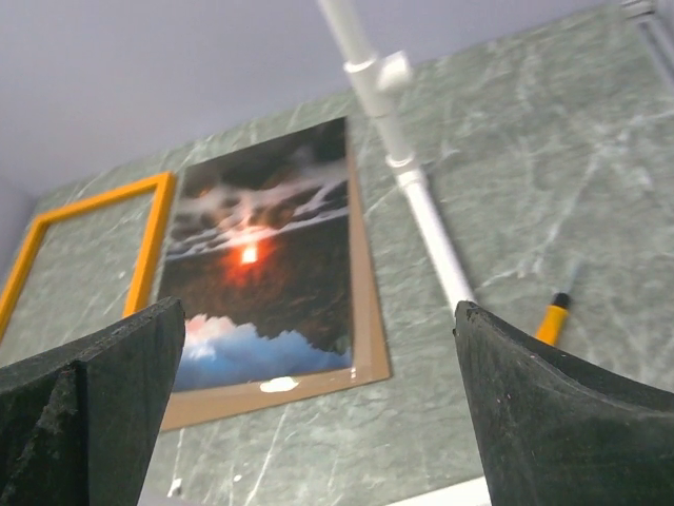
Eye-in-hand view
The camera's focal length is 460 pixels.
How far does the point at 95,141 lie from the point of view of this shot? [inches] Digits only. 33.9
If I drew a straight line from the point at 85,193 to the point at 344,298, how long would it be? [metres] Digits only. 0.649
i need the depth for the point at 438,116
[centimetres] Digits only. 62.8
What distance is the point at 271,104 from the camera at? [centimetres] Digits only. 77.8
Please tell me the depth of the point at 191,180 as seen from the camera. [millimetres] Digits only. 773
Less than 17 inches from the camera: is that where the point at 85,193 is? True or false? false
